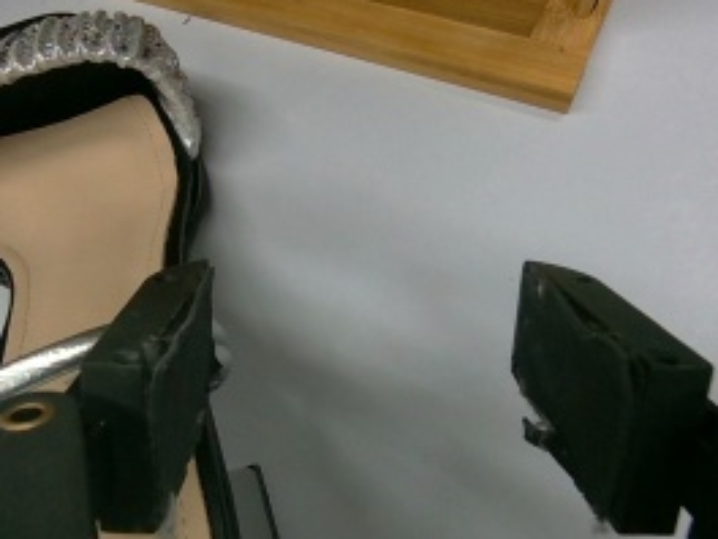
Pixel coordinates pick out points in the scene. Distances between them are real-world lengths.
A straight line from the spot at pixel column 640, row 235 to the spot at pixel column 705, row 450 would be 12.1 cm long.
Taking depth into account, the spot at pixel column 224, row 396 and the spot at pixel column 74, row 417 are 10.6 cm apart.
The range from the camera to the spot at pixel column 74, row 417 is 6.2 cm.
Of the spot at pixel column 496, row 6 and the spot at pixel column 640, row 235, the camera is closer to the spot at pixel column 640, row 235.
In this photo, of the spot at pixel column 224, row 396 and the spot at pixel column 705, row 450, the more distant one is the spot at pixel column 224, row 396.
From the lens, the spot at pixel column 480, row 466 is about 15.3 cm away.
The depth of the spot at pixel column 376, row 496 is 15.2 cm.
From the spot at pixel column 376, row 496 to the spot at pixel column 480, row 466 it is 2.7 cm.
